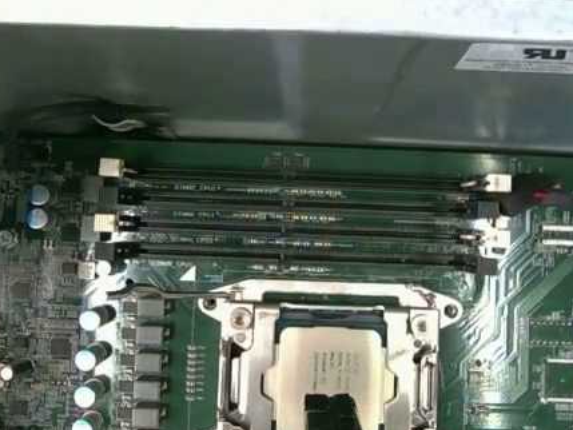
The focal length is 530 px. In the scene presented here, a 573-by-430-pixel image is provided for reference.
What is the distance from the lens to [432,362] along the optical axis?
200mm

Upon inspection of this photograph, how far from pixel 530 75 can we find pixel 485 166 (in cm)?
9.7

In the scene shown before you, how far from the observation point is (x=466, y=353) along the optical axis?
0.673 feet

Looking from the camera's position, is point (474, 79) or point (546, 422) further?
point (546, 422)

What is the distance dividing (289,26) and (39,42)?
78 mm

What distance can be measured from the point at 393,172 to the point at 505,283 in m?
0.062

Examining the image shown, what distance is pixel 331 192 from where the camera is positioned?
0.679ft

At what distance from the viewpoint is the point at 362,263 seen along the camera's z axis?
0.676 ft

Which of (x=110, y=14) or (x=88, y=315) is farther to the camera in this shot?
(x=88, y=315)

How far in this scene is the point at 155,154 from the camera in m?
0.210

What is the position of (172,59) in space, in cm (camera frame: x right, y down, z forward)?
(-2.7, -3.7, 12.6)

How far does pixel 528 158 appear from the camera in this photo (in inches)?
8.08

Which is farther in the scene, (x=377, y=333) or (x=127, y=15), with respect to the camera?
(x=377, y=333)

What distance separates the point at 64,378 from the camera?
0.210 meters

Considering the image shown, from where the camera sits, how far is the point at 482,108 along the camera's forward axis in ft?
0.476

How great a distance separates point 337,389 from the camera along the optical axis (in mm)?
198

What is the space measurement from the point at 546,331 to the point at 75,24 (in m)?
0.202

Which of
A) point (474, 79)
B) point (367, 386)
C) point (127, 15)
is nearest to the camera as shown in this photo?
point (127, 15)

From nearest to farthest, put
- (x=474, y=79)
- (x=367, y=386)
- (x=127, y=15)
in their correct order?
(x=127, y=15)
(x=474, y=79)
(x=367, y=386)

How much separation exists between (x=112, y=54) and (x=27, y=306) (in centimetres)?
12.8

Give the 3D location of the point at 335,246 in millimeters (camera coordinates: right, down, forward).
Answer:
(19, 12, 207)

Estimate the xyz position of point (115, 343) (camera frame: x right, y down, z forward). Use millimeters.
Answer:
(-66, 50, 209)

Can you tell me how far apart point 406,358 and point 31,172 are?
16.3 cm
